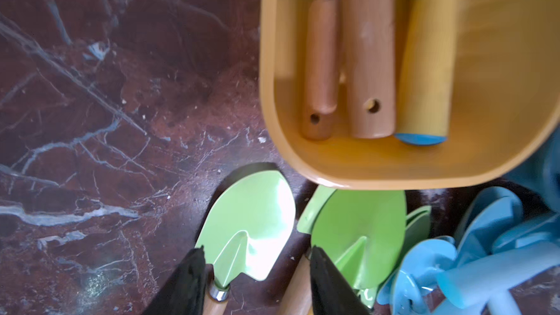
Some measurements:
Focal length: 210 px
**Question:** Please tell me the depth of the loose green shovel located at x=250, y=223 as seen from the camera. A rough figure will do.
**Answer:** ~18 cm

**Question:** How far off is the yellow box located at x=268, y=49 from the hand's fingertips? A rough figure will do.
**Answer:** ~9 cm

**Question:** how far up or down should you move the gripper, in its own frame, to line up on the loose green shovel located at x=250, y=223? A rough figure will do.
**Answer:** down 5 cm

